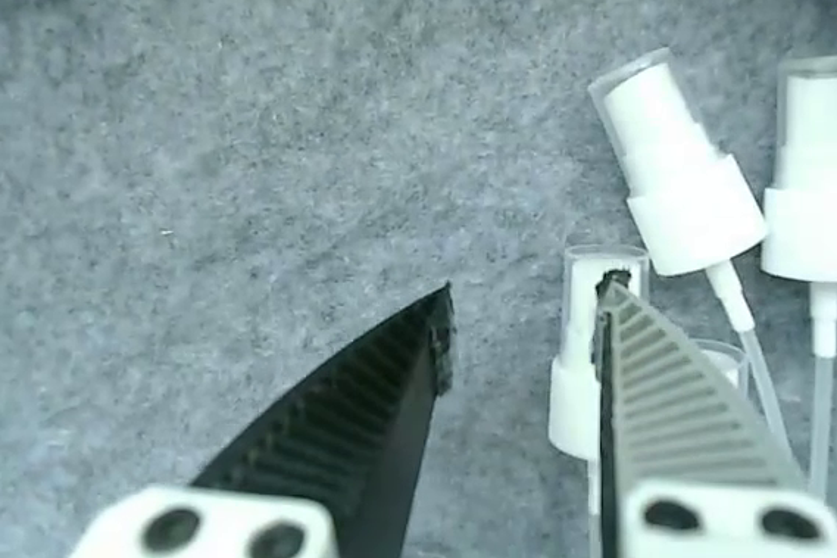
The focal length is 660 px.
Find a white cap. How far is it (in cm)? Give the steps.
Pixel: (828, 200)
Edges: (828, 58), (828, 281)
Span in the image = 281 − 58 = 223 px
True span ≈ 4.2 cm
Distance = focal length × true span ÷ span in the image = 660 × 4.2 ÷ 223 = 12.4 cm
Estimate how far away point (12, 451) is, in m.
0.18
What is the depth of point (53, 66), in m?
0.15
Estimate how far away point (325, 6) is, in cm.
14.5
